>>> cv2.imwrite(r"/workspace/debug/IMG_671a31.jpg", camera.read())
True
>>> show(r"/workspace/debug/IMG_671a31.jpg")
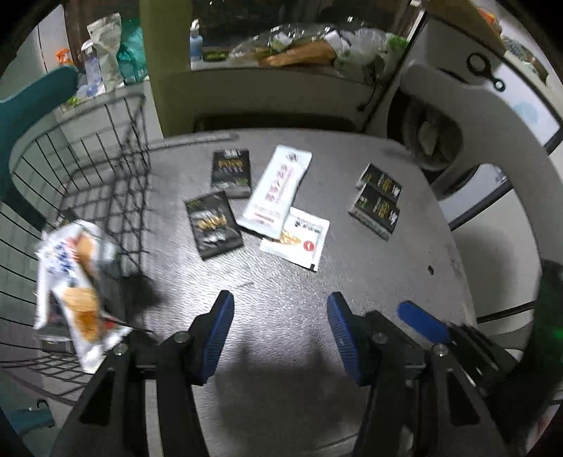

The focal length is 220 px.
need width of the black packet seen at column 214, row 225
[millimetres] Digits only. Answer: 46
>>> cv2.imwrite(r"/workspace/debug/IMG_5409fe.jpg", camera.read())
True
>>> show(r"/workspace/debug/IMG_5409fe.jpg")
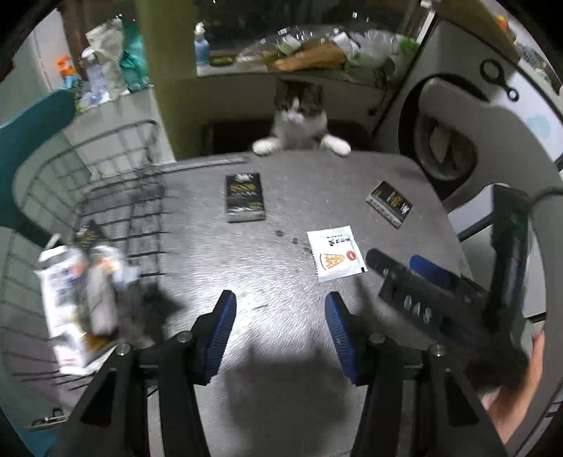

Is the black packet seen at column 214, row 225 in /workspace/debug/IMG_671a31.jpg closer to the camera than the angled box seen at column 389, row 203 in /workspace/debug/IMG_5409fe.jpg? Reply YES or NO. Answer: YES
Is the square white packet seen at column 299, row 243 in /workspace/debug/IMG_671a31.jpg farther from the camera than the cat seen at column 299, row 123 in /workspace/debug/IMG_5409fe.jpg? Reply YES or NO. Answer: NO
